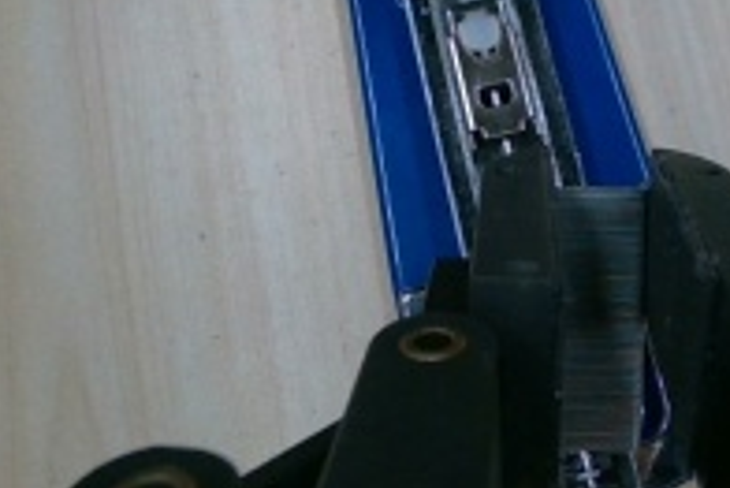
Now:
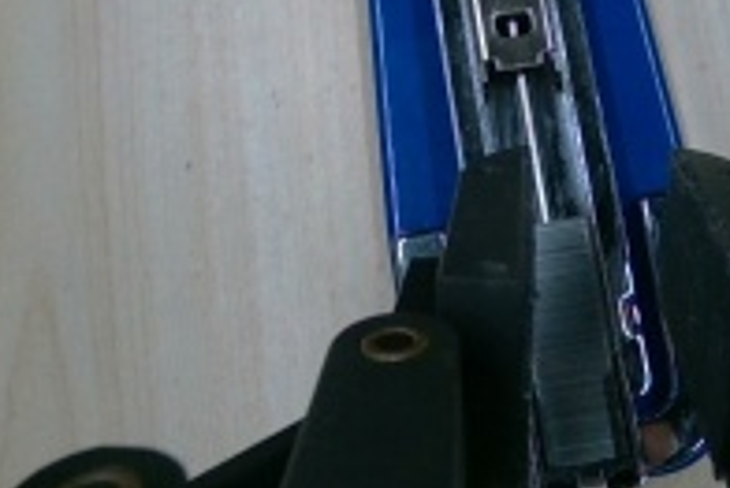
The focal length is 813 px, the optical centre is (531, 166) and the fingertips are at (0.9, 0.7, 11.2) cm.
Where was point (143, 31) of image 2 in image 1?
[149, 113]
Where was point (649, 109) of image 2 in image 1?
[624, 155]
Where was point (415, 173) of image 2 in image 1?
[414, 229]
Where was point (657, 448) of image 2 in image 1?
[649, 463]
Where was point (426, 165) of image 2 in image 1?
[424, 223]
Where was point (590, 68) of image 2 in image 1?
[568, 127]
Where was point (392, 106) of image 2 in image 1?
[388, 166]
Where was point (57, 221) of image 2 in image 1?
[82, 298]
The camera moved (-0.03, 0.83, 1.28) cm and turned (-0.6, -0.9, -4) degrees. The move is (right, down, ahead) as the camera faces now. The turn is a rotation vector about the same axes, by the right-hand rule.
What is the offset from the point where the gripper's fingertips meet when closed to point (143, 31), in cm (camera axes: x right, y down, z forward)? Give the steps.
Match in image 1: (149, 113)
Lens distortion: small
Without the rotation = (149, 113) rotated by (0.6, 0.9, 4) degrees = (169, 79)
Disparity in y = 79 - 31 = 48 px
Pixels from centre = 79 - 166 = -87 px
Depth = (focal length * move down - pixels from centre * move ahead) / disparity = (813 * 0.83 - (-87) * 1.28) / 48 = (674.79 - (-111.36)) / 48 = 786.15 / 48 = 16.4 cm
Right of the camera = (x - centre x) * depth / focal length = (143 - 531) * 16.4 / 813 = -7.8 cm
Down from the camera = (y - centre y) * depth / focal length = (31 - 166) * 16.4 / 813 = -2.7 cm
From the fingertips = (right, down, depth) - fingertips = (-7.8, -2.7, 16.4) - (0.9, 0.7, 11.2) = (-8.7, -3.4, 5.2) cm
If I closed now, would that point be between the fingertips? no
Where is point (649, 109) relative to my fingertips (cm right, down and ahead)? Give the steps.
Match in image 1: (624, 155)
Lens distortion: small
Without the rotation = (624, 155) rotated by (0.6, 0.9, 4) degrees = (638, 153)
Disparity in y = 153 - 109 = 44 px
Pixels from centre = 153 - 166 = -13 px
Depth = (focal length * move down - pixels from centre * move ahead) / disparity = (813 * 0.83 - (-13) * 1.28) / 44 = (674.79 - (-16.64)) / 44 = 691.43 / 44 = 15.7 cm
Right of the camera = (x - centre x) * depth / focal length = (649 - 531) * 15.7 / 813 = 2.3 cm
Down from the camera = (y - centre y) * depth / focal length = (109 - 166) * 15.7 / 813 = -1.1 cm
From the fingertips = (right, down, depth) - fingertips = (2.3, -1.1, 15.7) - (0.9, 0.7, 11.2) = (1.4, -1.8, 4.5) cm
If I closed now, would that point be between the fingertips? no
